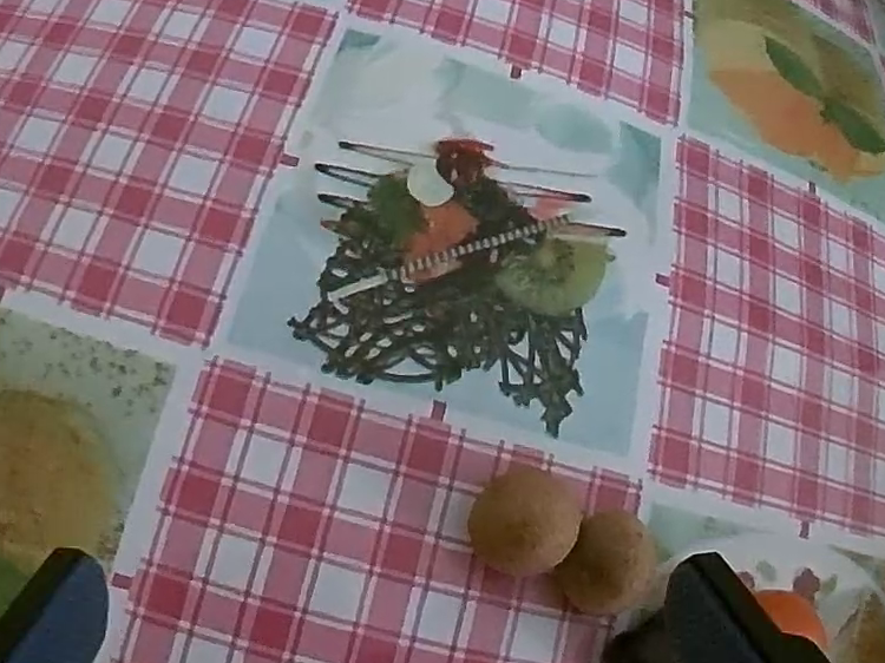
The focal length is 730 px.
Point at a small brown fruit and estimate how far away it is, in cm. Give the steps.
Location: (528, 516)
Edges: (507, 574), (542, 471)
Apparent size = sqrt((542 - 507)**2 + (574 - 471)**2) = 109 px
Actual size ~ 2.5 cm
Distance = focal length * actual size / apparent size = 730 * 2.5 / 109 = 16.7 cm
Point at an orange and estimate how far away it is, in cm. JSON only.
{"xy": [790, 606], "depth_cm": 15.6}
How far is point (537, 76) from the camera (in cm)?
22.7
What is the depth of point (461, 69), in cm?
22.2
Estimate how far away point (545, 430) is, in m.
0.19
